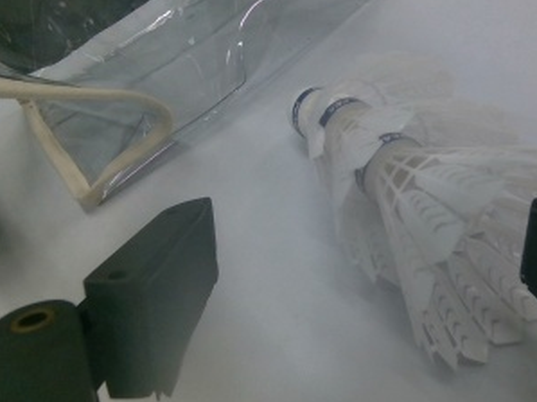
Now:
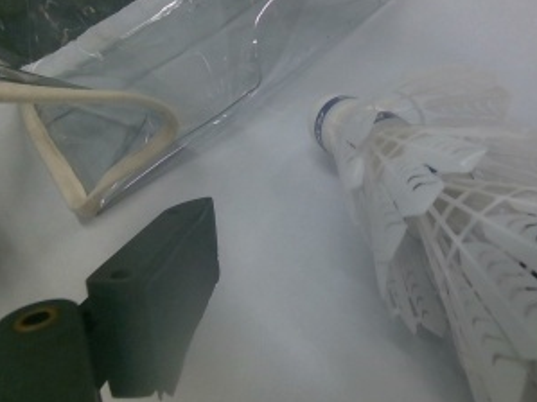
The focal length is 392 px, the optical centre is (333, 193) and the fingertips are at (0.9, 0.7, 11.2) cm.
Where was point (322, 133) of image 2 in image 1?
[298, 120]
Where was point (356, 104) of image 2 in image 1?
[324, 92]
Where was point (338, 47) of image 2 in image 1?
[317, 46]
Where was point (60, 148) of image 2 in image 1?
[64, 147]
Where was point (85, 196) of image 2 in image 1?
[88, 187]
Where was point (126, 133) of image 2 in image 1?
[125, 132]
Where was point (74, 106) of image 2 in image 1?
[77, 110]
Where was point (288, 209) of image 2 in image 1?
[271, 190]
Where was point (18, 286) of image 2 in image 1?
[30, 270]
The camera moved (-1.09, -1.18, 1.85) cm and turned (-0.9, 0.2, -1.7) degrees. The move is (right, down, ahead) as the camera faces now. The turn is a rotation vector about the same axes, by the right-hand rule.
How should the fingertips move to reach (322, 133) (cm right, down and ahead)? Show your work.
In image 1: (298, 120)
Lens distortion: small
Corrected for the turn = (298, 120) rotated by (0.9, -0.2, 1.7) degrees = (299, 113)
Parallax in x = 299 - 322 = -23 px
Pixels from centre = 299 - 333 = -34 px
Depth = (focal length * move right - pixels from centre * move ahead) / parallax = (392 * (-1.09) - (-34) * 1.85) / (-23) = (-427.28 - (-62.9)) / (-23) = -364.38 / (-23) = 15.8 cm
Right of the camera = (x - centre x) * depth / focal length = (322 - 333) * 15.8 / 392 = -0.4 cm
Down from the camera = (y - centre y) * depth / focal length = (133 - 193) * 15.8 / 392 = -2.4 cm
From the fingertips = (right, down, depth) - fingertips = (-0.4, -2.4, 15.8) - (0.9, 0.7, 11.2) = (-1.3, -3.1, 4.6) cm
If I closed now, would that point be between the fingertips? no
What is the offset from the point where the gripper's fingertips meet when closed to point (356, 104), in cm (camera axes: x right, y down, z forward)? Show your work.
In image 1: (324, 92)
Lens distortion: small
Corrected for the turn = (324, 92) rotated by (0.9, -0.2, 1.7) degrees = (326, 85)
Parallax in x = 326 - 356 = -30 px
Pixels from centre = 326 - 333 = -7 px
Depth = (focal length * move right - pixels from centre * move ahead) / parallax = (392 * (-1.09) - (-7) * 1.85) / (-30) = (-427.28 - (-12.95)) / (-30) = -414.33 / (-30) = 13.8 cm
Right of the camera = (x - centre x) * depth / focal length = (356 - 333) * 13.8 / 392 = 0.8 cm
Down from the camera = (y - centre y) * depth / focal length = (104 - 193) * 13.8 / 392 = -3.1 cm
From the fingertips = (right, down, depth) - fingertips = (0.8, -3.1, 13.8) - (0.9, 0.7, 11.2) = (-0.1, -3.8, 2.6) cm
If I closed now, would that point be between the fingertips? no
